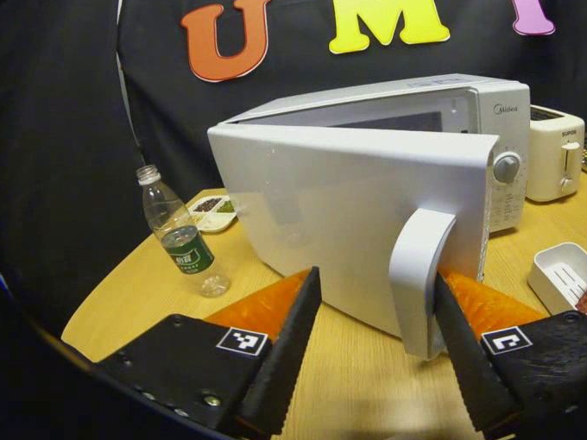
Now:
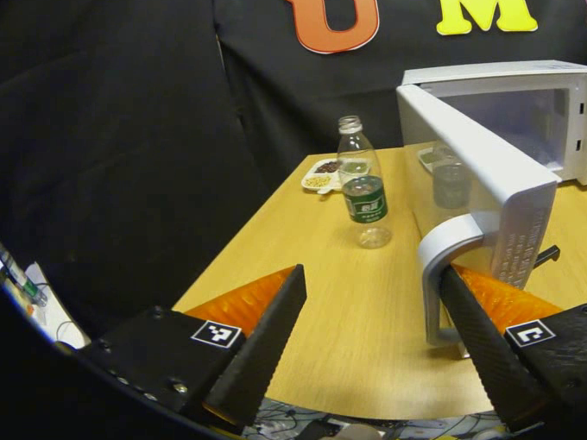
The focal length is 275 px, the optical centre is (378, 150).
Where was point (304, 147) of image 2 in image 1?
[202, 181]
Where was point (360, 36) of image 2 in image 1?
[249, 61]
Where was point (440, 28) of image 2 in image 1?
[333, 46]
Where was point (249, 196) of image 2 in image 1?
hidden
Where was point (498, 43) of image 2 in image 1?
[401, 58]
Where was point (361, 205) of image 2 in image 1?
[175, 257]
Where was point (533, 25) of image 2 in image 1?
[445, 34]
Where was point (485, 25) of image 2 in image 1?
[386, 38]
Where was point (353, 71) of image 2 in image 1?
[242, 99]
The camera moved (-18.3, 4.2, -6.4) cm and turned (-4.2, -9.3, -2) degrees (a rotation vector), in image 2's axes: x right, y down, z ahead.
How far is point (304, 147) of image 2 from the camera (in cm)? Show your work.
In image 1: (202, 181)
Lens distortion: too large to triangulate
Depth by eye ≈ 87.2 cm
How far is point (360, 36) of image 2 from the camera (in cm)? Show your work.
In image 1: (249, 61)
Lens distortion: too large to triangulate
Depth by eye ≈ 74.7 cm
